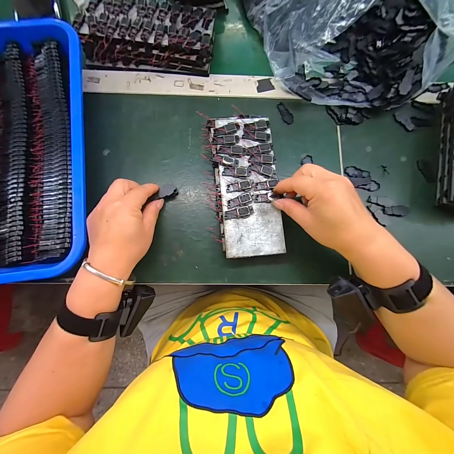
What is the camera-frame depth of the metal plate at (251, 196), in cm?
28.5
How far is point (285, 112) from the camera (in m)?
0.33
